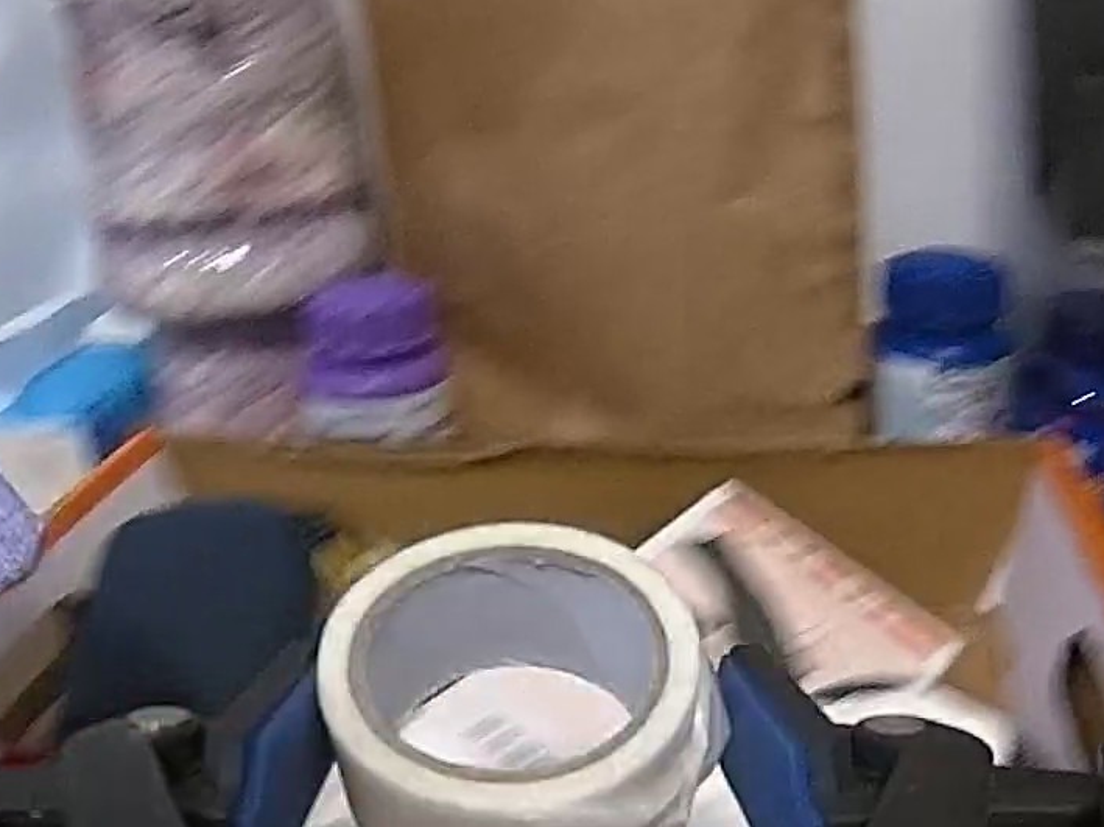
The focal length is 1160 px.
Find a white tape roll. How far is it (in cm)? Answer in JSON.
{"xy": [528, 597], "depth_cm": 15.0}
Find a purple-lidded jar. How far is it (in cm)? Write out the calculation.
Location: (372, 379)
Endpoints: (305, 357), (446, 357)
Apparent span = 446 - 305 = 141 px
Physical span ≈ 5.8 cm
Distance = focal length × physical span / apparent span = 1160 × 5.8 / 141 = 47.7 cm
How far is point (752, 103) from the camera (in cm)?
42.9
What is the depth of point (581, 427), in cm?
49.1
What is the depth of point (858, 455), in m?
0.37
